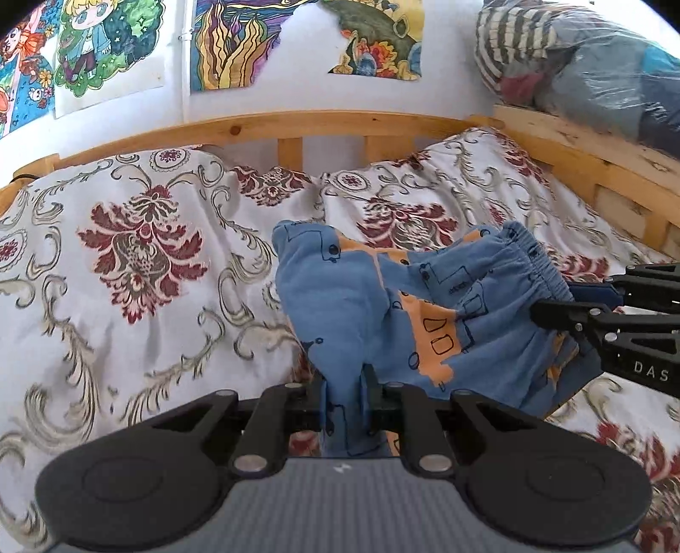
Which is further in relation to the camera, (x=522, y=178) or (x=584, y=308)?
(x=522, y=178)

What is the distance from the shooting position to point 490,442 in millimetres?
61

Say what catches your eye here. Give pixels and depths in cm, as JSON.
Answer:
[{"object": "wooden bed rail", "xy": [297, 127], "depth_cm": 55.2}, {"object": "patterned bedspread", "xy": [128, 263], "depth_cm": 26.8}]

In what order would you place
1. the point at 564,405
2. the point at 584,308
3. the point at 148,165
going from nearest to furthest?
the point at 584,308 < the point at 564,405 < the point at 148,165

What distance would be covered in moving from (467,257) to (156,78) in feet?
2.057

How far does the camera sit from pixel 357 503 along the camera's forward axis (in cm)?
4.7

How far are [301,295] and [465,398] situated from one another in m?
0.096

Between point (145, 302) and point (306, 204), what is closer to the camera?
point (145, 302)

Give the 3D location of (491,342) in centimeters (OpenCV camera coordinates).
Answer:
(9.2, 3.4, 18.0)

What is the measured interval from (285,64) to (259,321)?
0.551m

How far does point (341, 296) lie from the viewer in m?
0.156

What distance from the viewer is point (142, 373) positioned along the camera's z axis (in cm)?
21.9

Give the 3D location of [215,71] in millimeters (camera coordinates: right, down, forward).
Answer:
(-250, -425, 474)

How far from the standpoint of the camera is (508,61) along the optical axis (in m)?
0.493

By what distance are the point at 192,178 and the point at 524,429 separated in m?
0.451

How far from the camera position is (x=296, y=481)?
53 millimetres

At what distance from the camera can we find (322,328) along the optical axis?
14.4cm

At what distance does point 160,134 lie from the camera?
0.436 m
